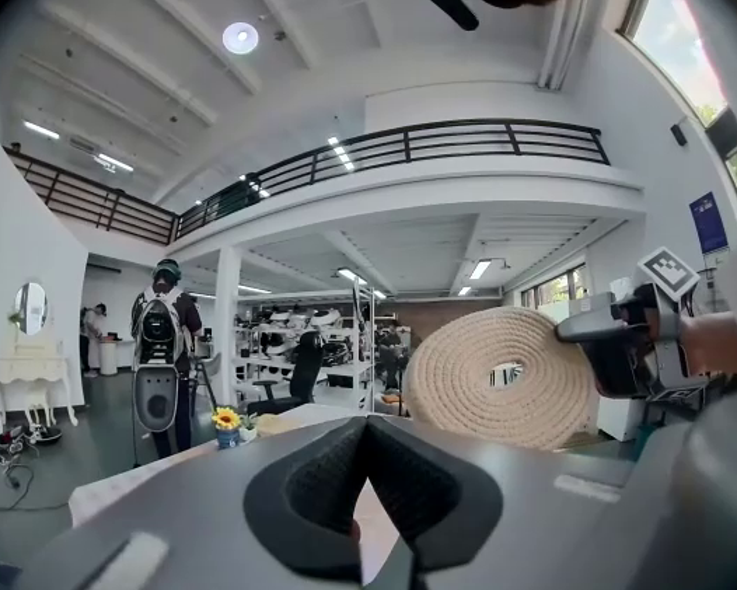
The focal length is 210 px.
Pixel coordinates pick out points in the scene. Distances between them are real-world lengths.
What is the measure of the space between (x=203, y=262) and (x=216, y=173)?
10.863 ft

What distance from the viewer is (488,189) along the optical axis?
179.6cm

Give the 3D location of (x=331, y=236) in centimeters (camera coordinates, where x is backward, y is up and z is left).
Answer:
(-293.5, 83.7, 52.2)

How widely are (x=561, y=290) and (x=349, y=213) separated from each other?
4855mm

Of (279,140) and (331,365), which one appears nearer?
(331,365)

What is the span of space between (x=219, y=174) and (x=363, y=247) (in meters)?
5.50

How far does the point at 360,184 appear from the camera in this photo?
6.922 ft

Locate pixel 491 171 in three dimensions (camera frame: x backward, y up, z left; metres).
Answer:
(-1.733, 1.202, -1.166)

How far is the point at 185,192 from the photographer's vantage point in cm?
538.5

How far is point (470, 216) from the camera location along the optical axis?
258.2cm

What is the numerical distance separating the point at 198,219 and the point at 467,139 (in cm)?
485.2

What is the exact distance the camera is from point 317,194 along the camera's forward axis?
89.14 inches

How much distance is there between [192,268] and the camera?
4.34 meters

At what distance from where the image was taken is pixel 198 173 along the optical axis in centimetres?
404.7

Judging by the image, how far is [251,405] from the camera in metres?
1.62

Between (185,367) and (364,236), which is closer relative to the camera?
(185,367)

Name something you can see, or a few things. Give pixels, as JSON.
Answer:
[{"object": "lid", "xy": [507, 376]}]

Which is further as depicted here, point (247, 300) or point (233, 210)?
point (233, 210)
